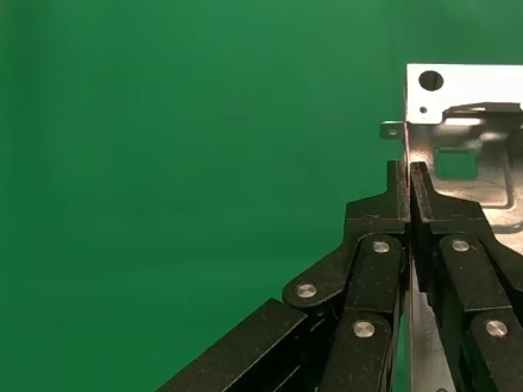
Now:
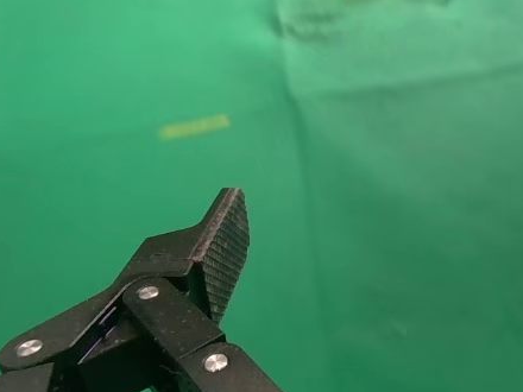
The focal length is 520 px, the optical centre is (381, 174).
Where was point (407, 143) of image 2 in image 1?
out of view
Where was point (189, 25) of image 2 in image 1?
out of view
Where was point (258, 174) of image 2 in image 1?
out of view
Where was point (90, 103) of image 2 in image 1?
out of view
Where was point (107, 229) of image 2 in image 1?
[212, 31]
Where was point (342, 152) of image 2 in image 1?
out of view
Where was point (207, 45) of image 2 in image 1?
out of view
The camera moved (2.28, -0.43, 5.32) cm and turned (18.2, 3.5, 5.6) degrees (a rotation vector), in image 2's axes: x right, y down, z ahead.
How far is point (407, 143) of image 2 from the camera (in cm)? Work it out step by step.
In image 1: out of view, so can't triangulate
Depth by eye ≈ 35.2 cm
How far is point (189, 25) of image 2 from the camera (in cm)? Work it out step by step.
In image 1: out of view, so can't triangulate
Depth by eye ≈ 42.8 cm
